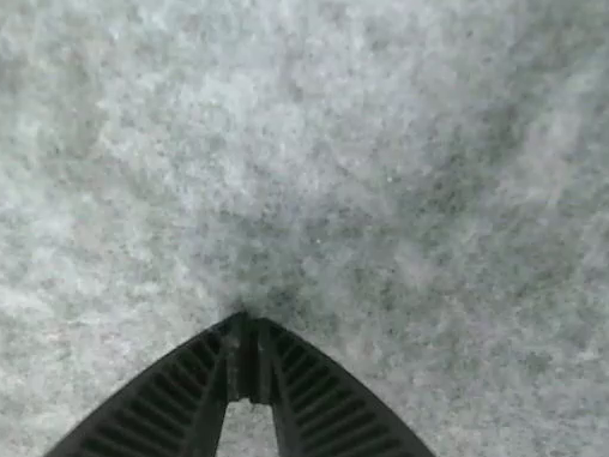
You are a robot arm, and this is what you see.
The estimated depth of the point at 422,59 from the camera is 10.6 cm.
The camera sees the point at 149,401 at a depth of 9.3 cm.
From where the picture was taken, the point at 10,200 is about 10.8 cm away.
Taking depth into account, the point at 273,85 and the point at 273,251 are 3.3 cm apart.
